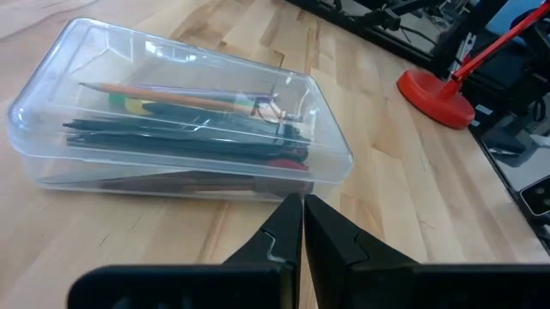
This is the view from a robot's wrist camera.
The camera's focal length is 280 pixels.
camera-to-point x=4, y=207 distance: 13.1 cm
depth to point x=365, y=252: 6.2 cm
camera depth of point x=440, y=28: 65.8 cm
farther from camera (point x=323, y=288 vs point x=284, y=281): point x=323, y=288
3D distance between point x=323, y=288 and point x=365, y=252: 2.3 cm
